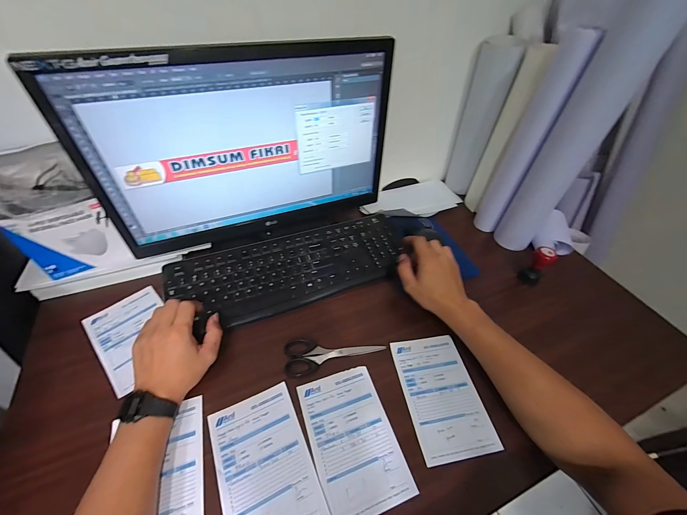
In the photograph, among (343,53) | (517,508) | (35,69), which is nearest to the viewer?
(35,69)

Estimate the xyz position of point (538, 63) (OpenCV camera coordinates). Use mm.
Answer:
(325, -323, 490)

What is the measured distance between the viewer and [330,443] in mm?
374

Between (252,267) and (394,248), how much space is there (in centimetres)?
27.2

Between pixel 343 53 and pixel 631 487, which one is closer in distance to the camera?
pixel 631 487

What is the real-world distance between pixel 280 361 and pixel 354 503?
194mm

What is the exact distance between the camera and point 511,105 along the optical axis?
56.3cm

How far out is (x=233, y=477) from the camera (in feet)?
1.135

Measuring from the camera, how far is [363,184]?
56.3 centimetres

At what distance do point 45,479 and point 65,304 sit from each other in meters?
0.276

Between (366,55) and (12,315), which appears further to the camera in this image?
(12,315)

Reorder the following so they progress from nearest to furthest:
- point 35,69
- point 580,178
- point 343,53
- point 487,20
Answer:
point 35,69 < point 343,53 < point 487,20 < point 580,178

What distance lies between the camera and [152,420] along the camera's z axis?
342mm

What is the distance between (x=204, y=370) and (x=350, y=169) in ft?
1.290

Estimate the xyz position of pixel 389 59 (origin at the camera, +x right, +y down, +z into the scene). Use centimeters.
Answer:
(6.7, -28.8, 42.9)

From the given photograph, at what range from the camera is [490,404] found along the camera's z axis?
0.419 m

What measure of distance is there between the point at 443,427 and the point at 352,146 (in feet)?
1.461

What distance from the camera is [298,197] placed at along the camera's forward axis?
1.726 ft

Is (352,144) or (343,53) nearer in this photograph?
(343,53)

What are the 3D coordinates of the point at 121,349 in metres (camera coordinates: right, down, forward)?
(-0.339, 0.140, 0.449)

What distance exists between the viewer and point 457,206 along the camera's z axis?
718 mm

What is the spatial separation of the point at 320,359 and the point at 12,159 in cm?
50.4

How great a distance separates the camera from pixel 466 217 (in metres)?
0.713
